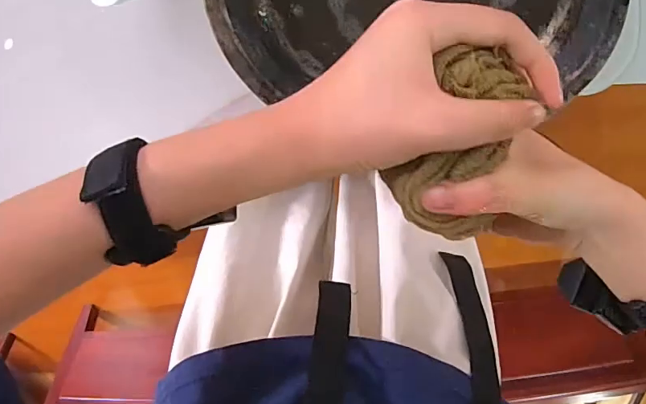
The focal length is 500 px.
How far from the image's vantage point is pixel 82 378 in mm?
1397

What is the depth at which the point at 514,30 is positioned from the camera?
19.2 centimetres

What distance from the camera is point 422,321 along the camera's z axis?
1.477 ft

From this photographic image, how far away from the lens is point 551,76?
19.5 cm

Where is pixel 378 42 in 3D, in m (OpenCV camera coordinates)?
(0.022, -0.066, 0.196)

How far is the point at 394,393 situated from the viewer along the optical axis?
1.284 feet

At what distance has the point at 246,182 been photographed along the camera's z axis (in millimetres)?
204

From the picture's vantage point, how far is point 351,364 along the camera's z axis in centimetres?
40.8

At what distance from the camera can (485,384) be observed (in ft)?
1.345

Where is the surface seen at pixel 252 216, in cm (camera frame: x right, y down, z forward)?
(-8.5, 1.7, 59.8)

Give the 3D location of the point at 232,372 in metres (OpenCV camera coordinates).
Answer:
(-0.078, 0.143, 0.397)

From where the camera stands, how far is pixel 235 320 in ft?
1.596
